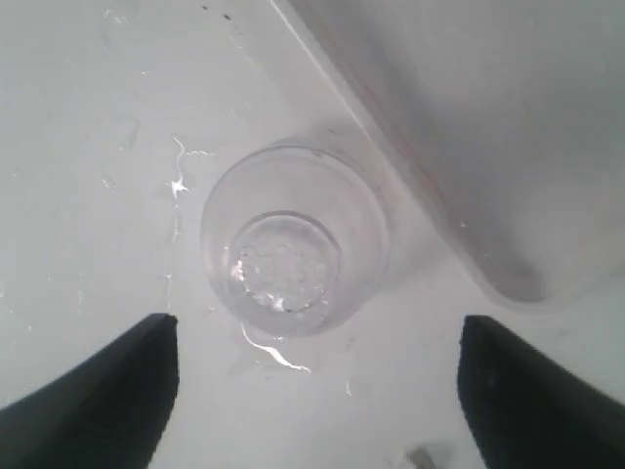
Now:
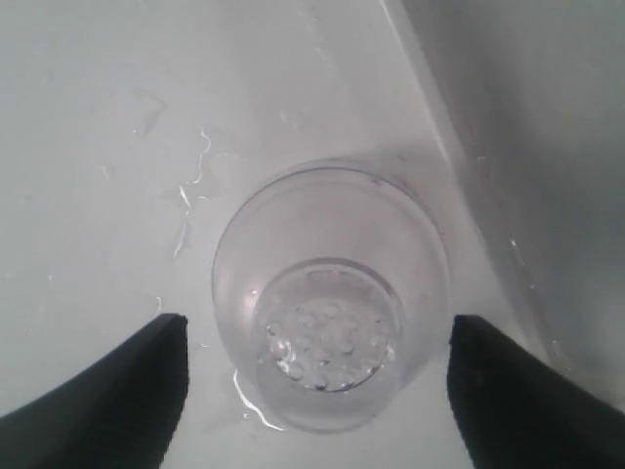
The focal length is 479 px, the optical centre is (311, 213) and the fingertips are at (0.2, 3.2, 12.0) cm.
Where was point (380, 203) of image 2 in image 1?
[320, 170]
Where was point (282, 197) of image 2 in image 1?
[243, 176]
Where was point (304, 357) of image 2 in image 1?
[270, 289]
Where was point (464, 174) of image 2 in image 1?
[382, 138]
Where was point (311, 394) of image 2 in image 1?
[282, 316]
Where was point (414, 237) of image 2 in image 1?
[351, 194]
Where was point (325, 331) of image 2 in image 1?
[281, 267]
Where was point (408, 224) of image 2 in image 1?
[345, 183]
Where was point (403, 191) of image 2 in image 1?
[339, 159]
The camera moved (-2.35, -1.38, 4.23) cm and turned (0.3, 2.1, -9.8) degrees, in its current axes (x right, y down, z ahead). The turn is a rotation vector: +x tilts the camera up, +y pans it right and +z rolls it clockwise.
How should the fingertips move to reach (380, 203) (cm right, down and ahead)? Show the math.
In image 1: (320, 170)
Lens distortion: small
Without the rotation = (320, 170) rotated by (-0.3, -2.1, 9.8) degrees = (309, 173)
Parallax in x = 309 - 380 = -71 px
Pixels from centre = 309 - 311 = -2 px
Depth = (focal length * move right - pixels from centre * move ahead) / parallax = (479 * (-2.35) - (-2) * 4.23) / (-71) = (-1125.65 - (-8.46)) / (-71) = -1117.19 / (-71) = 15.7 cm
Right of the camera = (x - centre x) * depth / focal length = (380 - 311) * 15.7 / 479 = 2.3 cm
Down from the camera = (y - centre y) * depth / focal length = (203 - 213) * 15.7 / 479 = -0.3 cm
Offset = (right, down, depth) - fingertips = (2.3, -0.3, 15.7) - (0.2, 3.2, 12.0) = (2.1, -3.5, 3.7) cm
Between the fingers? no
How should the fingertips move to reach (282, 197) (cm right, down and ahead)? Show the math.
In image 1: (243, 176)
Lens distortion: small
Without the rotation = (243, 176) rotated by (-0.3, -2.1, 9.8) degrees = (232, 166)
Parallax in x = 232 - 282 = -50 px
Pixels from centre = 232 - 311 = -79 px
Depth = (focal length * move right - pixels from centre * move ahead) / parallax = (479 * (-2.35) - (-79) * 4.23) / (-50) = (-1125.65 - (-334.17)) / (-50) = -791.48 / (-50) = 15.8 cm
Right of the camera = (x - centre x) * depth / focal length = (282 - 311) * 15.8 / 479 = -1.0 cm
Down from the camera = (y - centre y) * depth / focal length = (197 - 213) * 15.8 / 479 = -0.5 cm
Offset = (right, down, depth) - fingertips = (-1.0, -0.5, 15.8) - (0.2, 3.2, 12.0) = (-1.2, -3.7, 3.8) cm
Between the fingers? no
